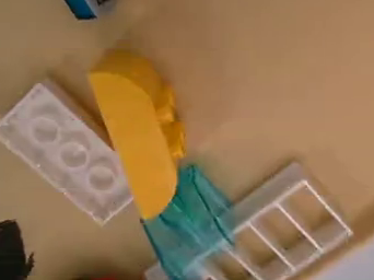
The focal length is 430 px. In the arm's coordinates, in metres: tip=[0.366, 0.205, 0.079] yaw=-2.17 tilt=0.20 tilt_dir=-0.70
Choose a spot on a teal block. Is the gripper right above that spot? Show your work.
Teal block: pixel (191, 228)
Going straight down, the gripper lands at: (208, 107)
Gap right in the picture: about -0.008 m
Gap up in the picture: about -0.050 m
Picture right, in the arm's axes = (cos(yaw), sin(yaw)) = (cos(-2.17), sin(-2.17)) = (-0.564, -0.826)
Picture up, in the arm's axes = (-sin(yaw), cos(yaw)) = (0.826, -0.564)
Move = gap right * picture right + gap up * picture up = -0.008 * (-0.564, -0.826) + (-0.050) * (0.826, -0.564) = (-0.037, 0.035) m
Target = tip + move = (0.366, 0.205) + (-0.037, 0.035) = (0.329, 0.240) m
Length of the move = sqrt((-0.037)^2 + 0.035^2) = 0.051 m
Lined up (within 0.02 m)? 0.051 >= 0.02, so no
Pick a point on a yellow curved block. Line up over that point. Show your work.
Yellow curved block: pixel (135, 138)
Going straight down, the gripper lands at: (208, 107)
Gap right in the picture: about -0.028 m
Gap up in the picture: about -0.002 m
Picture right, in the arm's axes = (cos(yaw), sin(yaw)) = (cos(-2.17), sin(-2.17)) = (-0.564, -0.826)
Picture up, in the arm's axes = (-sin(yaw), cos(yaw)) = (0.826, -0.564)
Move = gap right * picture right + gap up * picture up = -0.028 * (-0.564, -0.826) + (-0.002) * (0.826, -0.564) = (0.014, 0.024) m
Target = tip + move = (0.366, 0.205) + (0.014, 0.024) = (0.380, 0.229) m
Length of the move = sqrt(0.014^2 + 0.024^2) = 0.028 m
Lined up already (within 0.02 m)? 0.028 >= 0.02, so no
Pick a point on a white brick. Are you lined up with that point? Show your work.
White brick: pixel (67, 151)
Going straight down, the gripper lands at: (208, 107)
Gap right in the picture: about -0.061 m
Gap up in the picture: about -0.016 m
Picture right, in the arm's axes = (cos(yaw), sin(yaw)) = (cos(-2.17), sin(-2.17)) = (-0.564, -0.826)
Picture up, in the arm's axes = (-sin(yaw), cos(yaw)) = (0.826, -0.564)
Move = gap right * picture right + gap up * picture up = -0.061 * (-0.564, -0.826) + (-0.016) * (0.826, -0.564) = (0.021, 0.059) m
Target = tip + move = (0.366, 0.205) + (0.021, 0.059) = (0.387, 0.264) m
Length of the move = sqrt(0.021^2 + 0.059^2) = 0.063 m
Lined up (within 0.02 m)? 0.063 >= 0.02, so no
